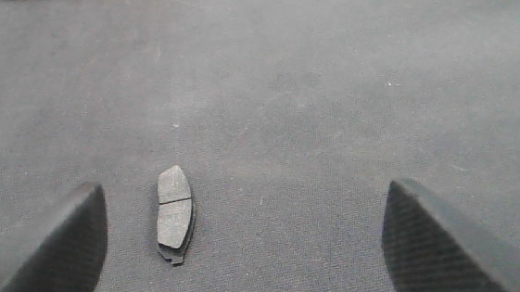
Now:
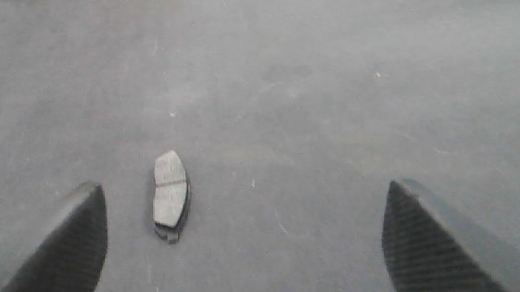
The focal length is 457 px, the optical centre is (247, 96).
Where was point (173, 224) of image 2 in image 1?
[178, 246]
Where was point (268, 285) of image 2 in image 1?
out of view
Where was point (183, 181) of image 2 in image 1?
[187, 198]
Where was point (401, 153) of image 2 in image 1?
[416, 169]
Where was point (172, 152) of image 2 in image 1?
[176, 167]
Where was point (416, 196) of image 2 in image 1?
on the gripper
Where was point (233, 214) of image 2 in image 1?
[240, 234]
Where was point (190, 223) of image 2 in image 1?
[195, 245]
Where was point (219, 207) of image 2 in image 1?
[225, 226]
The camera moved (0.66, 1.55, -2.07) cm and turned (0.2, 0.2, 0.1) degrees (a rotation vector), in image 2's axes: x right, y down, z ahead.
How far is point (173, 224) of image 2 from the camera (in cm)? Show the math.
In image 1: (178, 246)
Lens distortion: small
With the camera's turn undone = (178, 246) rotated by (-0.2, -0.2, -0.1) degrees = (177, 248)
Parallax in y = 248 - 224 = 24 px
Pixels from centre = 248 - 96 = 152 px
Depth = (focal length * move down - pixels from centre * move ahead) / parallax = (457 * 1.55 - 152 * (-2.07)) / 24 = (708.35 - (-314.64)) / 24 = 1022.99 / 24 = 42.6 cm
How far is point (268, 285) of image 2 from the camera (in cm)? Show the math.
In image 1: out of view, so can't triangulate
Estimated depth ≈ 38.9 cm
